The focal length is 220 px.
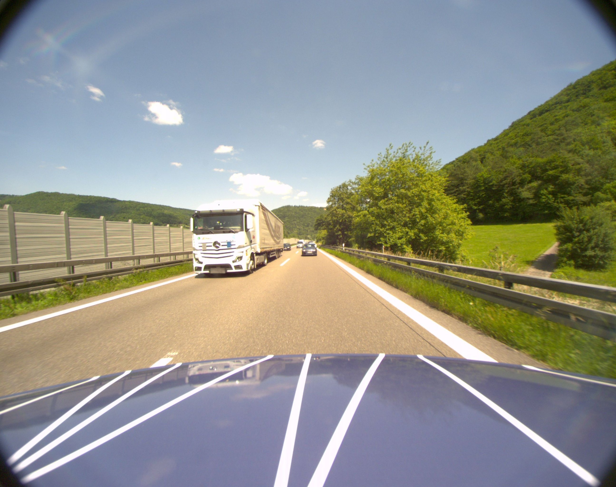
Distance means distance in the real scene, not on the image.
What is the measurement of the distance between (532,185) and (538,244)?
151 ft

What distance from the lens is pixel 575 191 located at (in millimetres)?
67653

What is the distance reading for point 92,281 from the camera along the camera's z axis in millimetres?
7309

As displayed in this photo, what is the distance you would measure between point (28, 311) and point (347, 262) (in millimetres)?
14432

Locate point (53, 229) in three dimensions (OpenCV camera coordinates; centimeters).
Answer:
(-1218, -79, 1031)

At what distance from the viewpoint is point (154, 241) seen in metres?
17.0

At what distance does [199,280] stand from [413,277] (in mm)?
9141

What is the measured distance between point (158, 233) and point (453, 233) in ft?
81.9

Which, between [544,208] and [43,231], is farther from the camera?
[544,208]

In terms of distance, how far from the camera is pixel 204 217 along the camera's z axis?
10035 millimetres

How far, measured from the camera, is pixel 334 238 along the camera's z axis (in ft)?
156

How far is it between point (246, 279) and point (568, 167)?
106827 mm

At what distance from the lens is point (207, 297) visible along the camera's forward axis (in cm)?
695

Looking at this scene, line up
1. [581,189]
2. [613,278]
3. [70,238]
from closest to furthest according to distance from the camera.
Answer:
[70,238]
[613,278]
[581,189]

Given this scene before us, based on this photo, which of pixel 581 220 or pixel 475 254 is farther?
pixel 475 254

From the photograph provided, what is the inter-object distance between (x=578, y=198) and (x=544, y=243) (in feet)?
141

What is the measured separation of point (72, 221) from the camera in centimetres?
1109

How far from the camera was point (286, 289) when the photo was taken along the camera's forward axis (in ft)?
25.6

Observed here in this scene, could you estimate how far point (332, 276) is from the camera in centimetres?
1059

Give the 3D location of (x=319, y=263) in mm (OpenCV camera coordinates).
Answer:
(795, 1352, 16793)

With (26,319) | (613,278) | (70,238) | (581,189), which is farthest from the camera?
(581,189)

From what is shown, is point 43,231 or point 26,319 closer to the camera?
point 26,319

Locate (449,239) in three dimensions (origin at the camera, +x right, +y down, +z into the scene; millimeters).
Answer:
(12562, -559, 19295)
